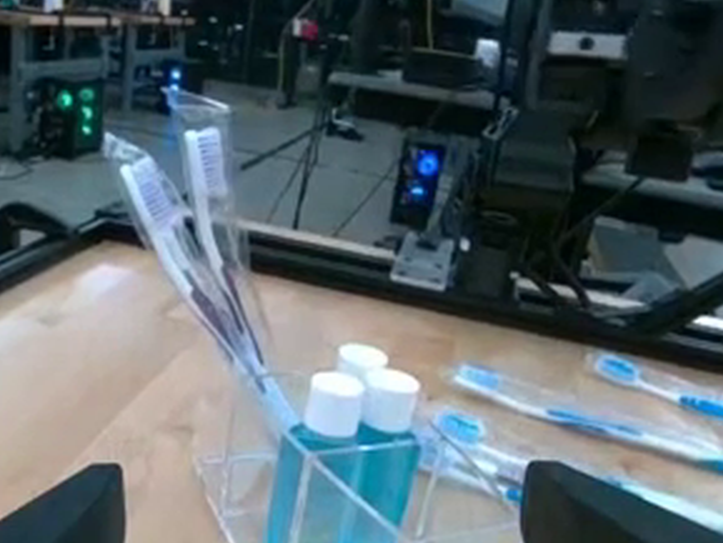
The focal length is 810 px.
### Distance of pixel (296, 289) relative to pixel (661, 461)?
[a] 31.6 centimetres [b] 18.6 centimetres
a

### Tell me the distance from the camera to pixel (296, 289).
[a] 69.8 centimetres [b] 131.3 centimetres
a

### Tell me: pixel (33, 486) or pixel (651, 434), which is nearer the camera?
[a] pixel (651, 434) [b] pixel (33, 486)
b

### How long would a straight line from pixel (651, 434) to pixel (529, 404) be?
[a] 3.8 centimetres [b] 1.9 centimetres [c] 16.4 centimetres [d] 7.9 centimetres
d

